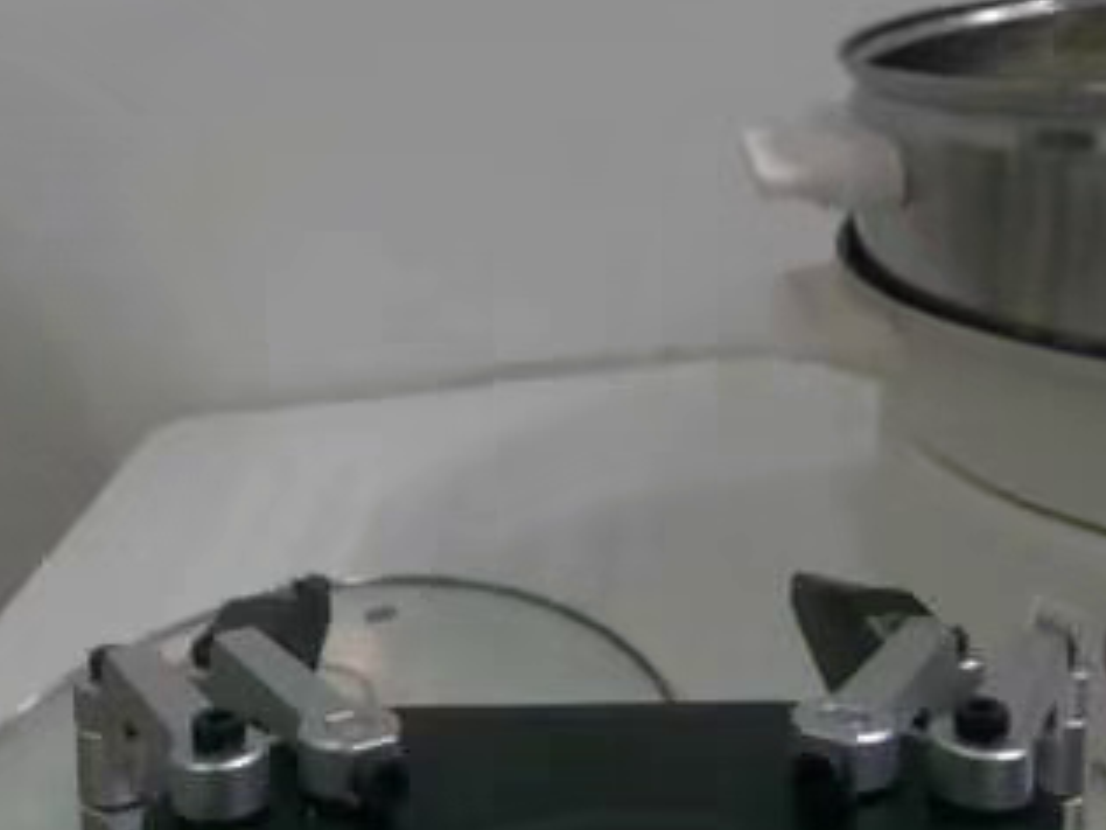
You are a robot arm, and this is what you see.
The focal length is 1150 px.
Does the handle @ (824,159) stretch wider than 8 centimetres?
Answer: no
